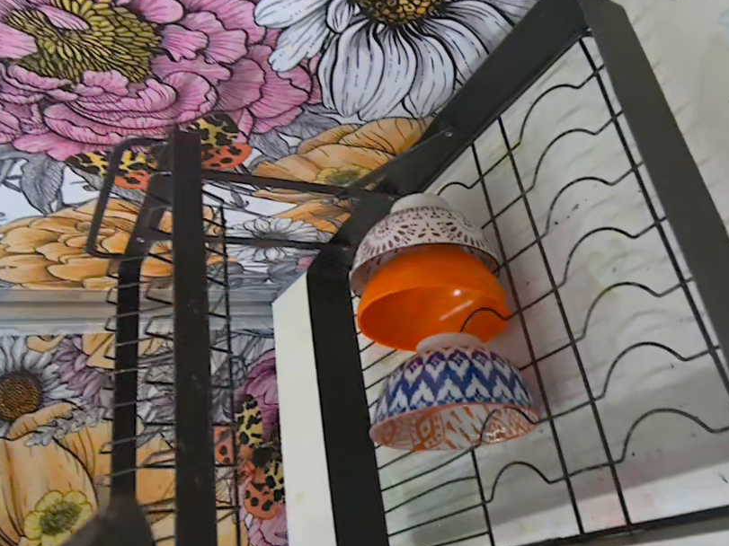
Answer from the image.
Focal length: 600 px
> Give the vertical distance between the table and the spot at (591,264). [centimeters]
2.1
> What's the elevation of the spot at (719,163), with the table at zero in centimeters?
0.0
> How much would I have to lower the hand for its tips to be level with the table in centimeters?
27.1
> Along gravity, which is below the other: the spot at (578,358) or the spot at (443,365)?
spot at (578,358)
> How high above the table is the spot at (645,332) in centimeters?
2.1
